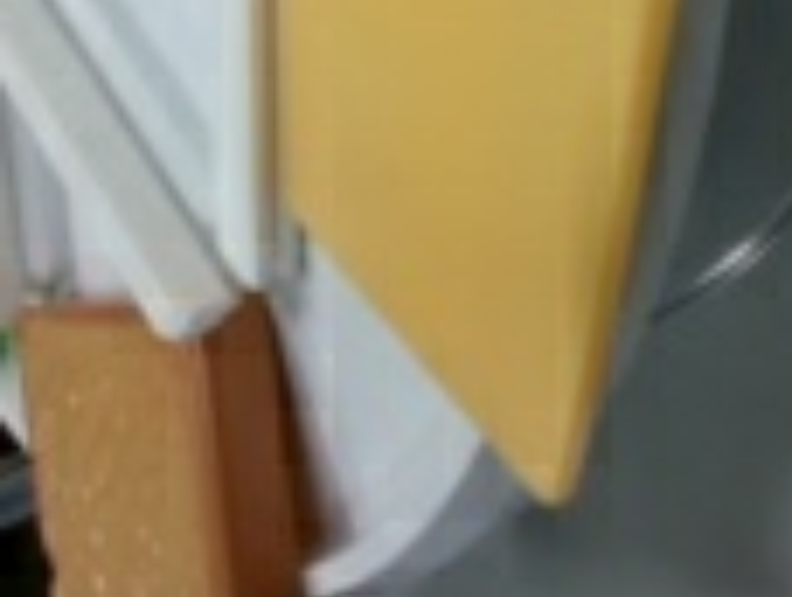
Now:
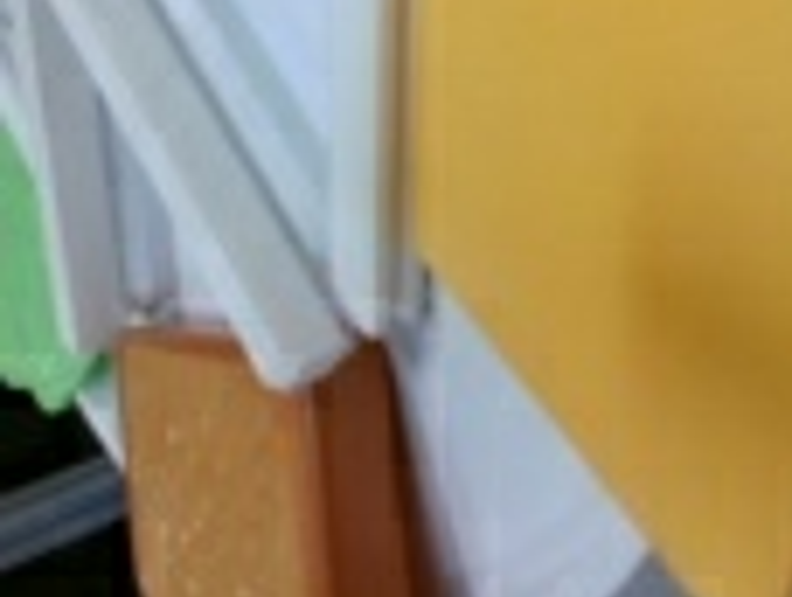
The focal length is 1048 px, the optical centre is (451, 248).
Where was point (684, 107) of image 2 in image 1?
[482, 74]
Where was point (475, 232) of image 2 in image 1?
[337, 190]
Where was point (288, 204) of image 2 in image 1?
[177, 177]
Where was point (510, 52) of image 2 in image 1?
[358, 36]
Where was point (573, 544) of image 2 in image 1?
[429, 458]
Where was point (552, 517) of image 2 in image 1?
[412, 437]
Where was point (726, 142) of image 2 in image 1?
[511, 99]
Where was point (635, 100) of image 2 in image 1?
[449, 71]
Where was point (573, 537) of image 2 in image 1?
[429, 452]
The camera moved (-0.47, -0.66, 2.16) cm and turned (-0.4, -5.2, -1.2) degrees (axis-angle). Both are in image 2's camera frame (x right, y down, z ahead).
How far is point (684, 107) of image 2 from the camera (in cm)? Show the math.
In image 1: (482, 74)
Lens distortion: small
Corrected for the turn = (482, 74) rotated by (0.4, 5.2, 1.2) degrees = (582, 67)
Parallax in x = 582 - 684 = -102 px
Pixels from centre = 582 - 451 = 131 px
Depth = (focal length * move right - pixels from centre * move ahead) / parallax = (1048 * (-0.47) - 131 * 2.16) / (-102) = (-492.56 - 282.96) / (-102) = -775.52 / (-102) = 7.6 cm
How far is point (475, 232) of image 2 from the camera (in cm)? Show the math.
In image 1: (337, 190)
Lens distortion: small
Corrected for the turn = (337, 190) rotated by (0.4, 5.2, 1.2) degrees = (434, 182)
Parallax in y = 182 - 232 = -50 px
Pixels from centre = 182 - 248 = -66 px
Depth = (focal length * move down - pixels from centre * move ahead) / parallax = (1048 * (-0.66) - (-66) * 2.16) / (-50) = (-691.68 - (-142.56)) / (-50) = -549.12 / (-50) = 11.0 cm
